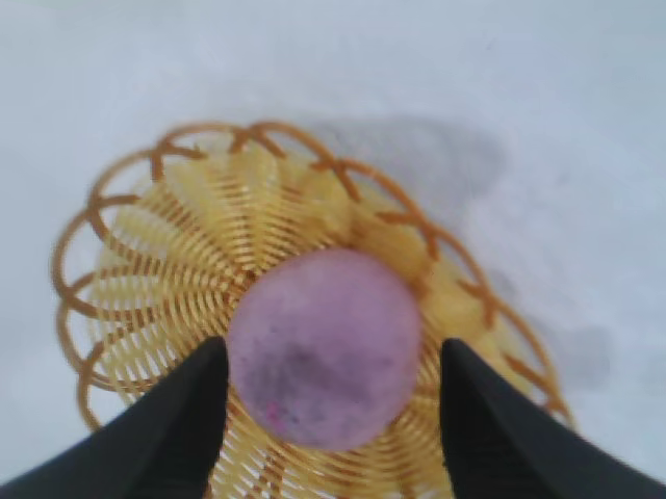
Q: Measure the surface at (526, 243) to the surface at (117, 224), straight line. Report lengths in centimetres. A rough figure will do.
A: Roughly 15 cm
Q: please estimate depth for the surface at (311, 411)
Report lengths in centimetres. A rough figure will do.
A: Roughly 15 cm
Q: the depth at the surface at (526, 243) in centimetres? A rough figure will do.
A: Roughly 19 cm
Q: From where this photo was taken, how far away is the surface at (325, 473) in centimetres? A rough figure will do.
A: Roughly 19 cm
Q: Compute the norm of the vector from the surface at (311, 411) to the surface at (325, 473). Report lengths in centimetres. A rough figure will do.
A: Roughly 5 cm
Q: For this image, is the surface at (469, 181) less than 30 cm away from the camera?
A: Yes
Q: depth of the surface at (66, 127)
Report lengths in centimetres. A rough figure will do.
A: Roughly 20 cm
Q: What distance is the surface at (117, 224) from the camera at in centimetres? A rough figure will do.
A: Roughly 19 cm
